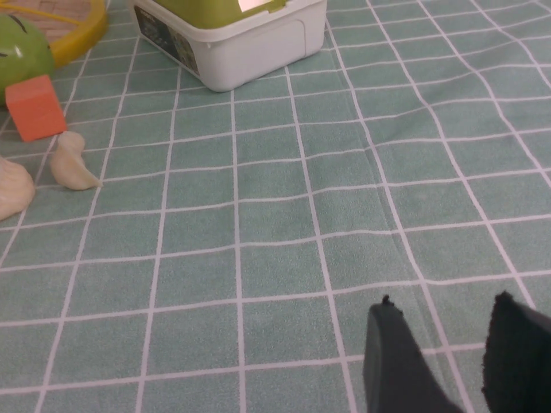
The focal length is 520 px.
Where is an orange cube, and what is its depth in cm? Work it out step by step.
Pixel: (33, 105)
Edge pixels: (25, 81), (44, 137)
Size in the image = √((44 - 25)² + (137 - 81)²) = 59 px
Physical size ≈ 4.5 cm
Depth = focal length · physical size / size in the image = 520 · 4.5 / 59 = 39.7 cm
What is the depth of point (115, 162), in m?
0.383
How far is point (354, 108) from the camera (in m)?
0.397
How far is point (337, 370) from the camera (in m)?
0.239
